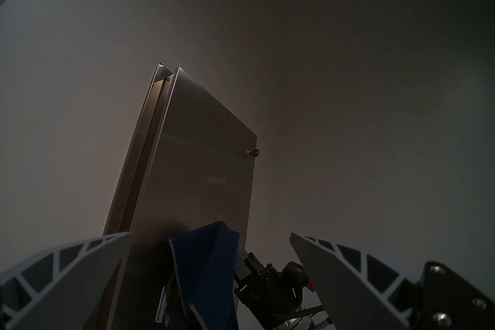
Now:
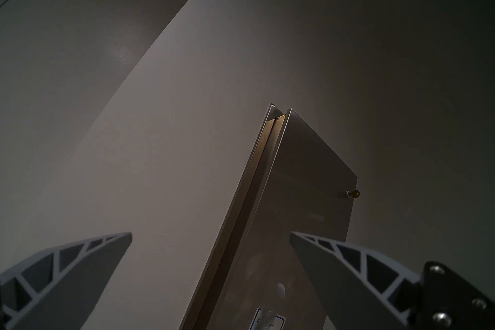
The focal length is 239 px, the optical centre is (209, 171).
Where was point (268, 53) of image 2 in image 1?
[154, 6]
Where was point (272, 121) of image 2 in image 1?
[161, 82]
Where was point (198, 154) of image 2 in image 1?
[70, 124]
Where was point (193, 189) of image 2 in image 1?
[69, 166]
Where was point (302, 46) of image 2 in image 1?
[193, 1]
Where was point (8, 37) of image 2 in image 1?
out of view
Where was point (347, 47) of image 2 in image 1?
[243, 6]
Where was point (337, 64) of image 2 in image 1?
[233, 23]
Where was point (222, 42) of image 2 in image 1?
out of view
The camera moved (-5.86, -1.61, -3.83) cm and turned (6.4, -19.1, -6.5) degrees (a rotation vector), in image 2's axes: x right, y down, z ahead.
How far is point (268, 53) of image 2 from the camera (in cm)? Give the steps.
In image 1: (154, 6)
Lens distortion: too large to triangulate
Depth by eye ≈ 58.6 cm
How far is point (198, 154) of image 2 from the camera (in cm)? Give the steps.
In image 1: (70, 124)
Lens distortion: too large to triangulate
Depth by eye ≈ 44.5 cm
